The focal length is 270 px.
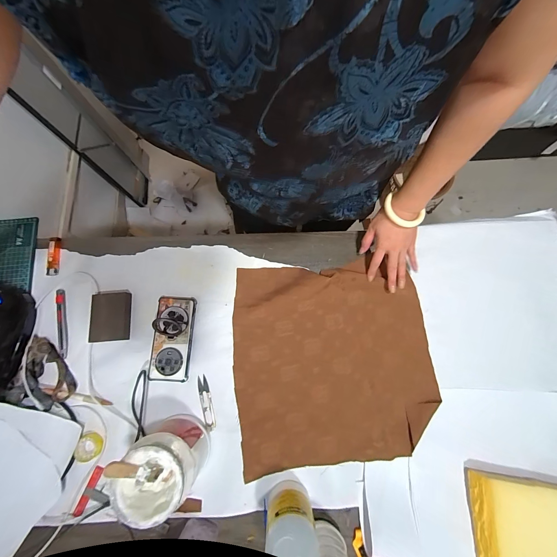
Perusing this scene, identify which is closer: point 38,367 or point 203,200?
point 38,367

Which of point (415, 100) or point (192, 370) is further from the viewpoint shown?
point (192, 370)

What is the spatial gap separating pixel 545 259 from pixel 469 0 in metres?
0.732

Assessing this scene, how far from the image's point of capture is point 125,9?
0.150 meters

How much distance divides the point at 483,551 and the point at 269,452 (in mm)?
393

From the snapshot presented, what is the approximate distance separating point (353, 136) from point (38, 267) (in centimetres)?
76.7

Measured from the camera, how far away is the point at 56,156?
1.048 metres

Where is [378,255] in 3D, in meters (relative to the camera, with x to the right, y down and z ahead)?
(0.214, -0.050, 0.571)

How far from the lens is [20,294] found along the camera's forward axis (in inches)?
23.61

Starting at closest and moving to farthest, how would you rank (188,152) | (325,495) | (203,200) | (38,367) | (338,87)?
(338,87) → (188,152) → (325,495) → (38,367) → (203,200)

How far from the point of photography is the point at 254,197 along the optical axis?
51.7 centimetres

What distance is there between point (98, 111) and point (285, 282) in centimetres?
124.8

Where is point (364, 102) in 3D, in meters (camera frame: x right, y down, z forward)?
(0.062, -0.127, 0.193)

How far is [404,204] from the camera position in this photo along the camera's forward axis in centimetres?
49.7

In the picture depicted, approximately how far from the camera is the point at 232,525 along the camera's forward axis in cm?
50.4

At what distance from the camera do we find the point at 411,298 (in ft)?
1.935

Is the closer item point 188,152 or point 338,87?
point 338,87

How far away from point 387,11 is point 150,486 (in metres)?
0.637

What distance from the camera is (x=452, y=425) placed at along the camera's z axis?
2.240 ft

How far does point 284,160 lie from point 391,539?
634 millimetres

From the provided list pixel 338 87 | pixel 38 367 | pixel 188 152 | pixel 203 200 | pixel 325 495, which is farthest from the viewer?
pixel 203 200

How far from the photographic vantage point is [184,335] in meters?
0.567

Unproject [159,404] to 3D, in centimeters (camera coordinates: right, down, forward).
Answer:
(-24.2, 25.7, 54.2)
